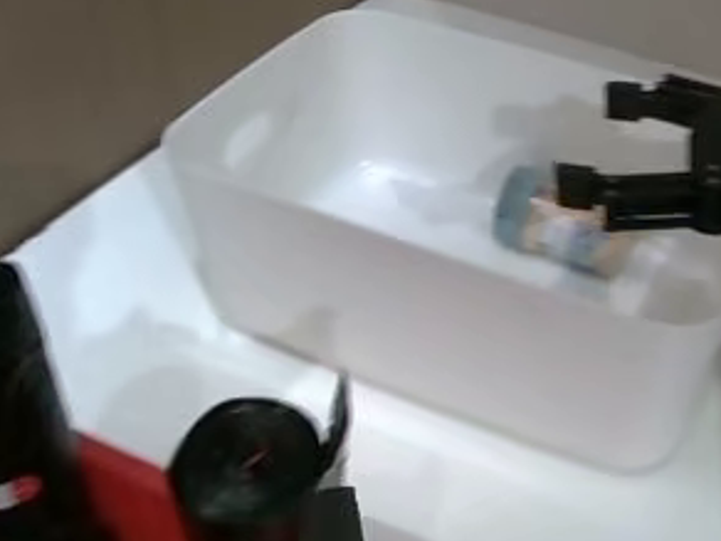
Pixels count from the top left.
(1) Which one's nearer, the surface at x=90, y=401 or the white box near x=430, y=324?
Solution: white box near x=430, y=324
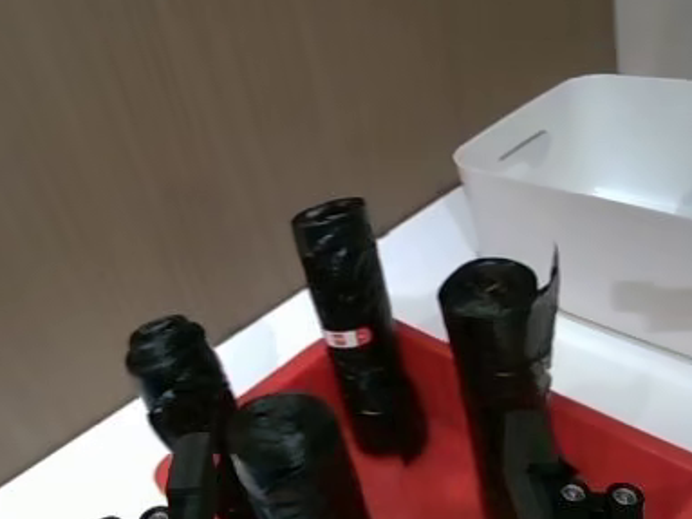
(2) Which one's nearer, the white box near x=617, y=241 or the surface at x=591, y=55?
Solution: white box near x=617, y=241
